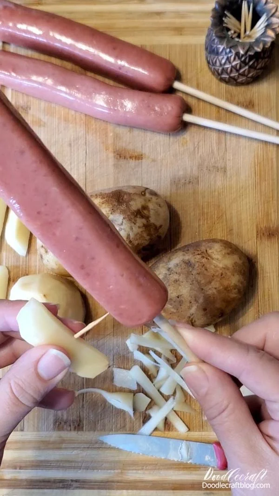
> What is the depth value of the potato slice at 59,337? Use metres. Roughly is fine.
around 0.36 m
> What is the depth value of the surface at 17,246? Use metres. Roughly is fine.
around 0.50 m
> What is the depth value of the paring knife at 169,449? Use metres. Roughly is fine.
around 0.47 m
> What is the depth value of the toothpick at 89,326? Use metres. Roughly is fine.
around 0.36 m
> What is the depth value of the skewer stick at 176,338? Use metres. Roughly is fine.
around 0.36 m
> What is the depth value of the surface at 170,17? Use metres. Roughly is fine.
around 0.51 m
